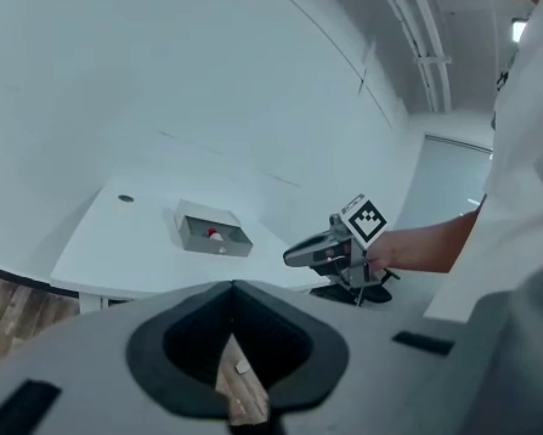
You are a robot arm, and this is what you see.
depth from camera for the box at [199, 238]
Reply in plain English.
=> I'd say 50.3cm.
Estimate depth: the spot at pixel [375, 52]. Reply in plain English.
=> Roughly 123.4cm from the viewpoint.
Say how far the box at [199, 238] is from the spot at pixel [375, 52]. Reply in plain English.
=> It's about 208.5cm.
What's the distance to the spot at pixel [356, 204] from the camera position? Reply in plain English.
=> Looks like 30.8cm.
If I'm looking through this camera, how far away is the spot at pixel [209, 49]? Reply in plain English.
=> Its depth is about 58.0cm.
